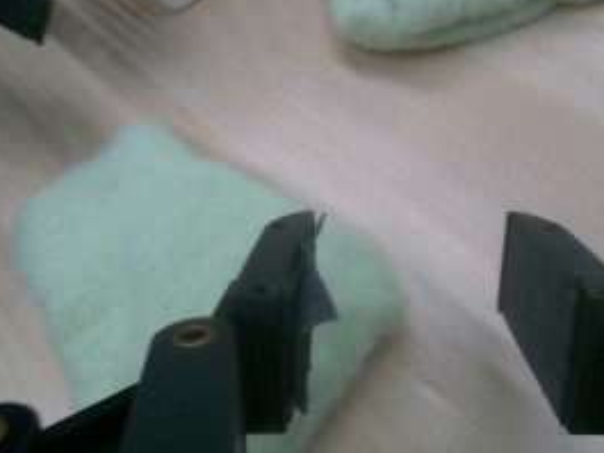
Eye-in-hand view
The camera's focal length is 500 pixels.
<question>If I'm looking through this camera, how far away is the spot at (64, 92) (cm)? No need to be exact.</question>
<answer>About 21 centimetres from the camera.</answer>
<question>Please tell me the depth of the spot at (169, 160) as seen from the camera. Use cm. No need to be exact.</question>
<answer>I'd estimate 17 centimetres.</answer>
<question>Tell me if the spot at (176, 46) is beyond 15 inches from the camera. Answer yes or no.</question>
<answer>no</answer>
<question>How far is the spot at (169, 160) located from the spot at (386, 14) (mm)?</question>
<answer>I get 86 millimetres.</answer>
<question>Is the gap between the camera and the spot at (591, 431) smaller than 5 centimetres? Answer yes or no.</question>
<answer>no</answer>
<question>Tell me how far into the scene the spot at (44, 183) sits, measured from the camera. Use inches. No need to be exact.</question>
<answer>It's roughly 7 inches from the lens.</answer>
